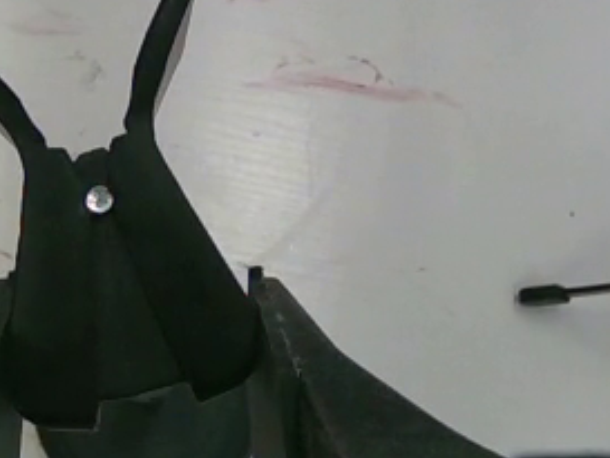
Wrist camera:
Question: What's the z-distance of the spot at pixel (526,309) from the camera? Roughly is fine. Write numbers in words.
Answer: four hundred sixty millimetres

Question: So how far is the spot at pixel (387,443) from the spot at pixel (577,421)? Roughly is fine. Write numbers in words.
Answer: three hundred ninety-four millimetres

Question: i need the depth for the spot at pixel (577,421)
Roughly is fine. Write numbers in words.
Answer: four hundred fifty millimetres

